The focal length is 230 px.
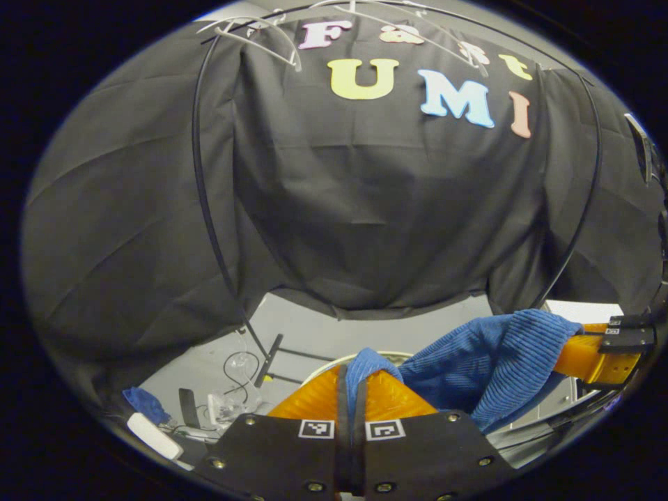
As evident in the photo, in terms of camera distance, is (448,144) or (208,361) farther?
(208,361)

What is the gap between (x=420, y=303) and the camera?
1070 millimetres

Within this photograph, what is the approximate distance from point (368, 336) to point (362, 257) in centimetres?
41.9

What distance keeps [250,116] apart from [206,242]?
67.9cm

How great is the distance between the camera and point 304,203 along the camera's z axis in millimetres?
878

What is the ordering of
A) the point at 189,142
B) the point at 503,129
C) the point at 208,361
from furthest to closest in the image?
1. the point at 208,361
2. the point at 189,142
3. the point at 503,129

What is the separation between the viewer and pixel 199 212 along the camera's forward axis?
2.744 ft

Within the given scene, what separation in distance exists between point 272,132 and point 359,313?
1037 millimetres

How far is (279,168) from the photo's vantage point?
0.85 metres

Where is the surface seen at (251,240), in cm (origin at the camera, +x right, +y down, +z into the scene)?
(-40.8, -5.9, 104.1)

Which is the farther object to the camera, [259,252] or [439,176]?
[259,252]

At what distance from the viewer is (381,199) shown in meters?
0.81

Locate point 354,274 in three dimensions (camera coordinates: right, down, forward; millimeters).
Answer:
(93, 125, 1022)

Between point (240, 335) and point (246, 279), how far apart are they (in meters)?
0.34

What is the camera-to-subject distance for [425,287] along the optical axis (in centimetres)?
100.2

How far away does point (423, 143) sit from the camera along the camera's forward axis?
0.69 meters

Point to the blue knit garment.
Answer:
(492, 362)

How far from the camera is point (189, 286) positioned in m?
0.85
